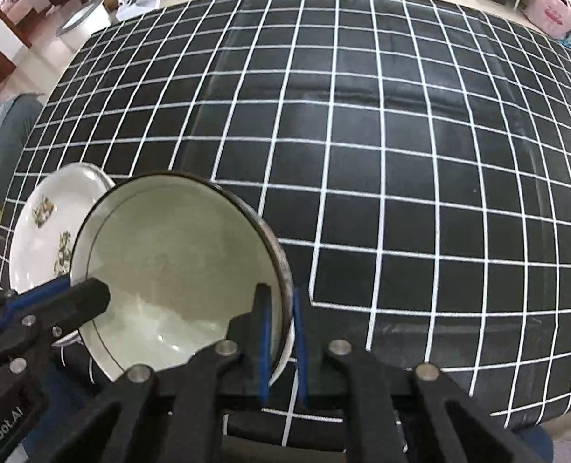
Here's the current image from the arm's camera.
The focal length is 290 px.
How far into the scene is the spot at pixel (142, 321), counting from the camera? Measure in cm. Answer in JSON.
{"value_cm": 13.1}
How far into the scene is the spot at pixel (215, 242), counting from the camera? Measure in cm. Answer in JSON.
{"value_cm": 12.9}
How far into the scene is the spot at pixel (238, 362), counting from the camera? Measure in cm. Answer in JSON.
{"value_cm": 7.5}
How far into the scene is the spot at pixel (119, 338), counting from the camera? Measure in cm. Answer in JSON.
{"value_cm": 12.1}
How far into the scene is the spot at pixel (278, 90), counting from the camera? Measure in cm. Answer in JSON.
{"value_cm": 27.2}
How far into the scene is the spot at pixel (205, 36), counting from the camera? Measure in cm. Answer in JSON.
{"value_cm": 31.7}
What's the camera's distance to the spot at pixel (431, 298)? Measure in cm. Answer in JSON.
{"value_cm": 20.3}
